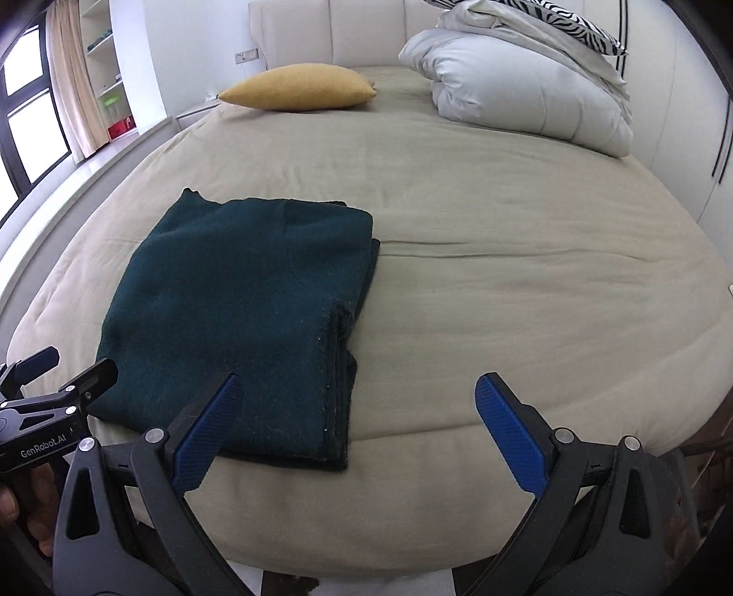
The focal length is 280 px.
the surface at (165, 264)-to-surface at (547, 195) depth gap	13.0 centimetres
the surface at (383, 206) compared to the surface at (243, 235), nearer	The surface at (243, 235)
farther one between the surface at (322, 227) and the surface at (271, 494)	The surface at (322, 227)
